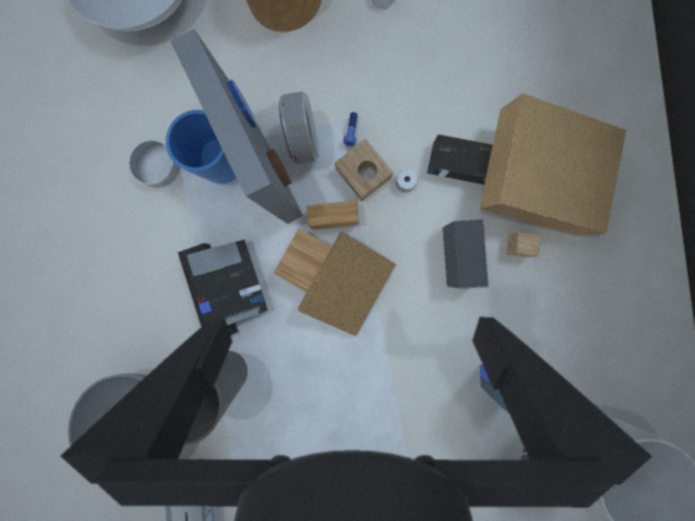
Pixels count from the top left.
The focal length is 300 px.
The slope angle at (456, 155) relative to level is 0 degrees.
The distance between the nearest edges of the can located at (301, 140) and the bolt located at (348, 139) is 36 millimeters.
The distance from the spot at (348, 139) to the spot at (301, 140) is 81 millimeters.
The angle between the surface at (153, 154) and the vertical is 90 degrees.
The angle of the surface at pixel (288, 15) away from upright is 2 degrees.
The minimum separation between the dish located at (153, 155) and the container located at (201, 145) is 28 millimeters.
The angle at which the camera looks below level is 87 degrees.
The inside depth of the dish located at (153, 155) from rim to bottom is 13 millimeters.
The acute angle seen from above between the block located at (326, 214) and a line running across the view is 5 degrees.
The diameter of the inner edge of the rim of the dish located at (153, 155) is 63 millimeters.
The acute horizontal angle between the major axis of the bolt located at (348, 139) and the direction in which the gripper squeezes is 80 degrees.
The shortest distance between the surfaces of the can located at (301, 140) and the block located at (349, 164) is 22 millimeters.
